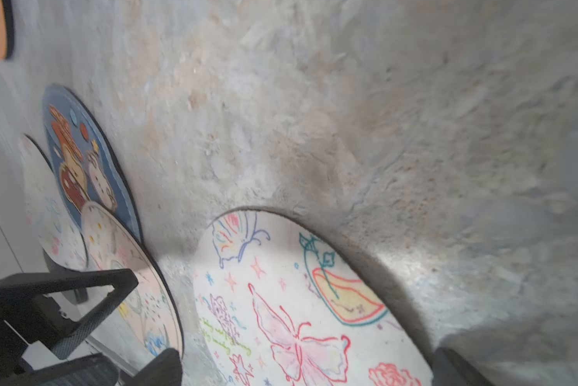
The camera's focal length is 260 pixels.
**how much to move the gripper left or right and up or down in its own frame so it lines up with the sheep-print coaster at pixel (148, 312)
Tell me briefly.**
It's 16.7 centimetres to the left and 12.3 centimetres down.

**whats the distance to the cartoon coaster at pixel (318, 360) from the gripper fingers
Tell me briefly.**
The gap is 4.9 centimetres.

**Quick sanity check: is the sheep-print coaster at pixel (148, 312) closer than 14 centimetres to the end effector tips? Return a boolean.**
False

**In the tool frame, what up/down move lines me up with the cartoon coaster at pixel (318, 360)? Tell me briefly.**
It's 4.1 centimetres down.

